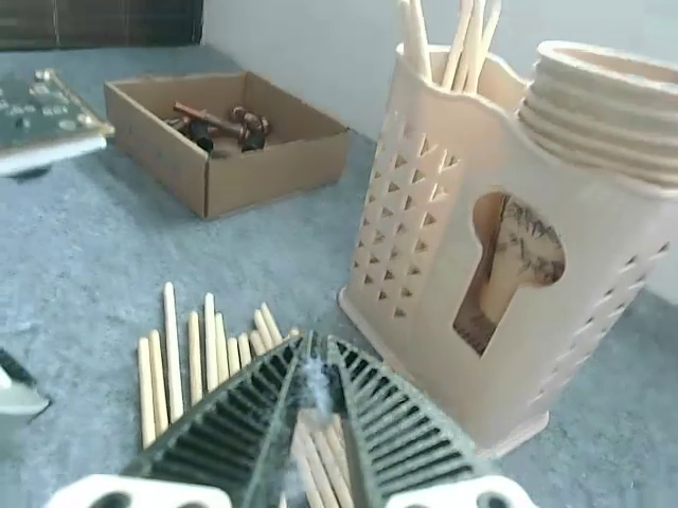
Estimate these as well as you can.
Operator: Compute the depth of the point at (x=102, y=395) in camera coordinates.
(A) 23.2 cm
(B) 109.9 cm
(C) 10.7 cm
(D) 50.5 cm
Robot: (A) 23.2 cm
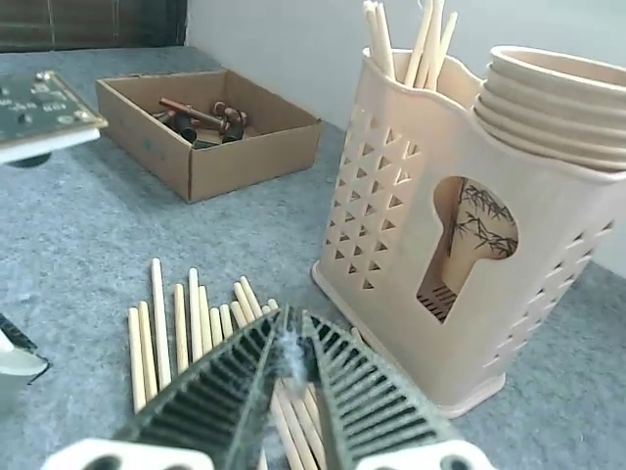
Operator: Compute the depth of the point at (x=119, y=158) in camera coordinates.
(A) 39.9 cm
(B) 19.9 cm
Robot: (A) 39.9 cm
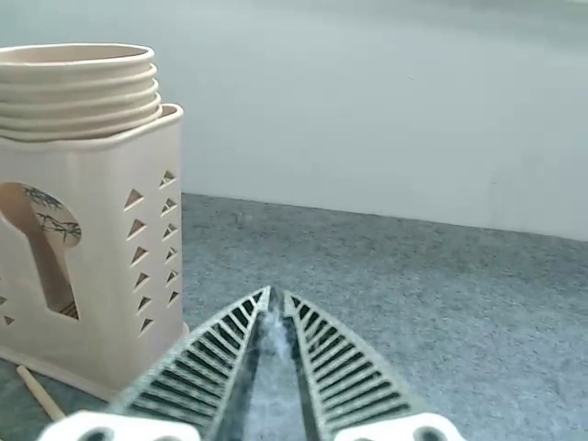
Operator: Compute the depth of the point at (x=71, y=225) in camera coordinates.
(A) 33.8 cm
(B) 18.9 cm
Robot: (B) 18.9 cm
